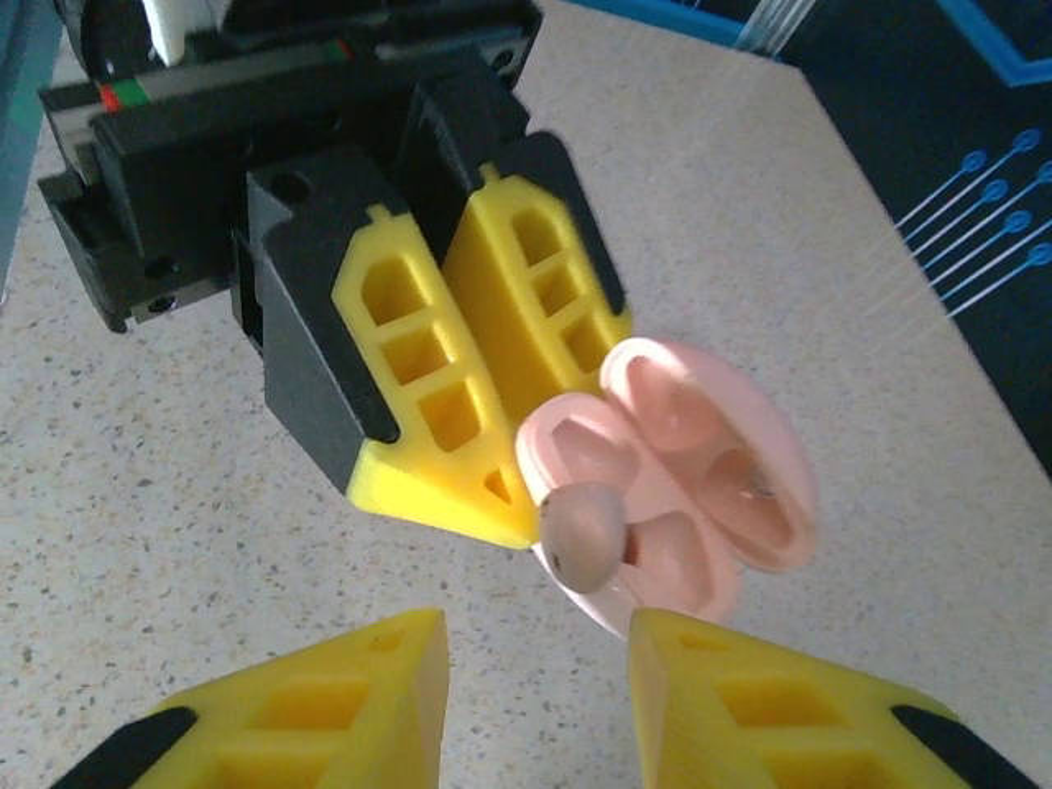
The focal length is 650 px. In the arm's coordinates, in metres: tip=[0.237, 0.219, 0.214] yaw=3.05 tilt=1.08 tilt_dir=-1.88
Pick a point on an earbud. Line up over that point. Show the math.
Earbud: pixel (582, 513)
Going straight down, the gripper lands at: (340, 752)
Gap right in the picture ≈ 0.008 m
Gap up in the picture ≈ 0.021 m
Picture right, in the arm's axes = (cos(yaw), sin(yaw)) = (cos(3.05), sin(3.05)) = (-0.996, 0.091)
Picture up, in the arm's axes = (-sin(yaw), cos(yaw)) = (-0.091, -0.996)
Move = gap right × picture right + gap up × picture up = 0.008 × (-0.996, 0.091) + 0.021 × (-0.091, -0.996) = (-0.010, -0.020) m
Goal = tip + move = (0.237, 0.219) + (-0.010, -0.020) = (0.227, 0.199) m
Distance to move = √((-0.010)² + (-0.020)²) = 0.022 m
Already lined up (within 0.02 m)? 0.022 ≥ 0.02, so no
